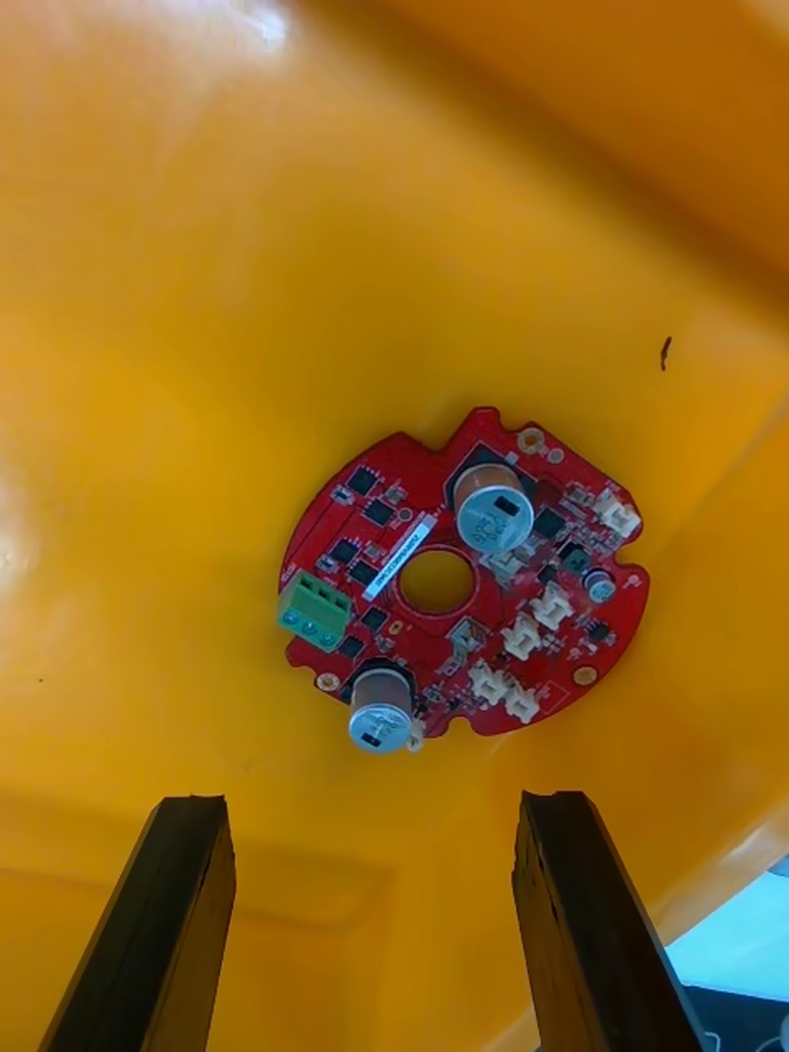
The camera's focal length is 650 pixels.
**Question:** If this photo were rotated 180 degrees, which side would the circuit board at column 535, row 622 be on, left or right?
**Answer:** left

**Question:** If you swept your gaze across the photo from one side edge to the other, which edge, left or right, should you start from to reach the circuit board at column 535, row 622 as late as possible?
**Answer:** left

